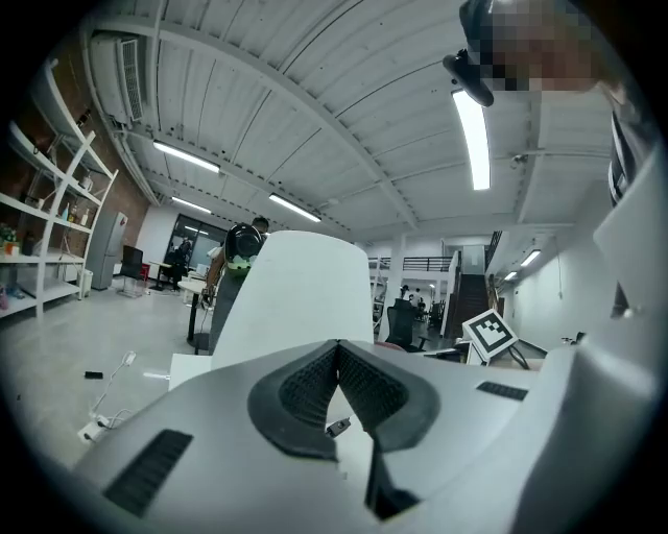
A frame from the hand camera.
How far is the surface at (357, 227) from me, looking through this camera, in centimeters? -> 430.3 cm
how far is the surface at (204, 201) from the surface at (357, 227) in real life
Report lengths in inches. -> 183.1 in
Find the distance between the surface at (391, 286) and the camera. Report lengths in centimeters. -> 326.4 cm
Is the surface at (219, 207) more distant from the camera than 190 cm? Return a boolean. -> true
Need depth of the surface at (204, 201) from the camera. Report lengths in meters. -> 3.735 m
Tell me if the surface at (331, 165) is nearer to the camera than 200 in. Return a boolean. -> true
